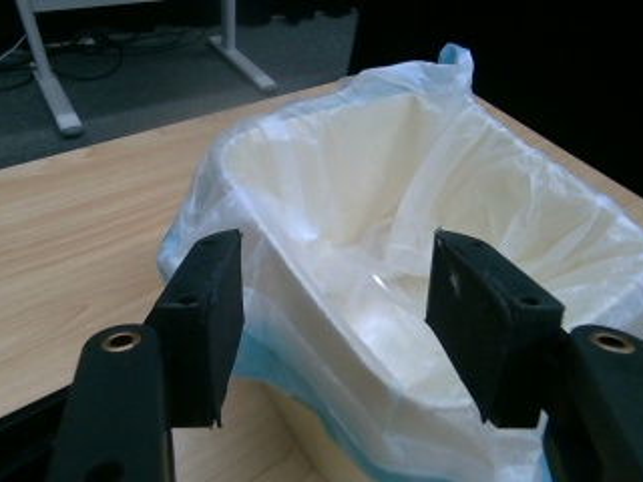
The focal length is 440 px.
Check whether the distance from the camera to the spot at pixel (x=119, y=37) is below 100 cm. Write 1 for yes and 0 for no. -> 0
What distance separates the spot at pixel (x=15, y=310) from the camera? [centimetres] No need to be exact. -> About 28 cm
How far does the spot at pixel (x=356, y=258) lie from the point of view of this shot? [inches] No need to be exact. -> About 12 in
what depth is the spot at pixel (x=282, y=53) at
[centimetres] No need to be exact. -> About 198 cm
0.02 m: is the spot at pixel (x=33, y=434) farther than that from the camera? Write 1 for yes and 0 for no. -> 1
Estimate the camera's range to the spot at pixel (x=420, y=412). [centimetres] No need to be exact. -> About 14 cm
